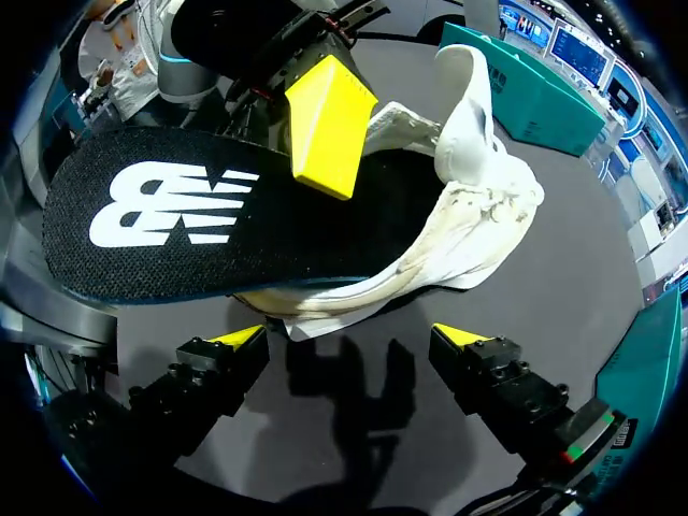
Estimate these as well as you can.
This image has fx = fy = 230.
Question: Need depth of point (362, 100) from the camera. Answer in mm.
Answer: 78

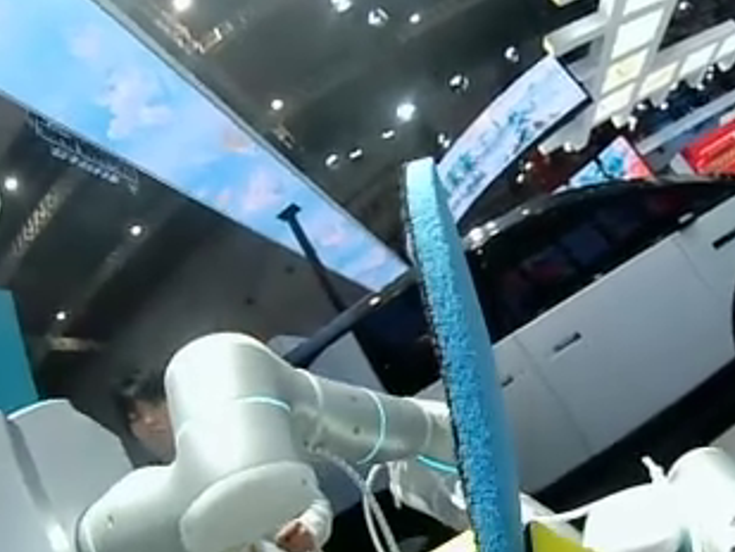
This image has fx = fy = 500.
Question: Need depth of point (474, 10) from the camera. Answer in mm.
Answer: 5868

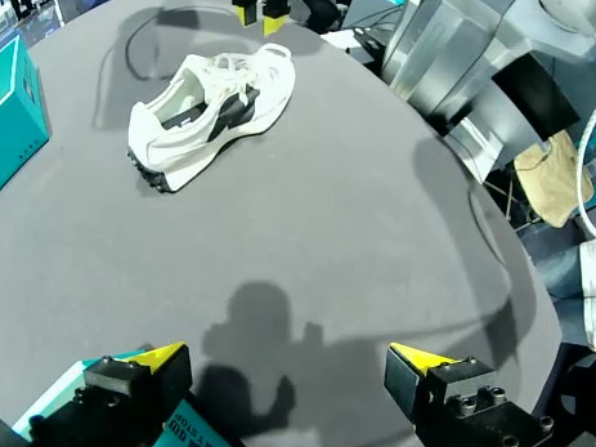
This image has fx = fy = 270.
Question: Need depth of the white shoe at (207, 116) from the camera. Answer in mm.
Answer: 287

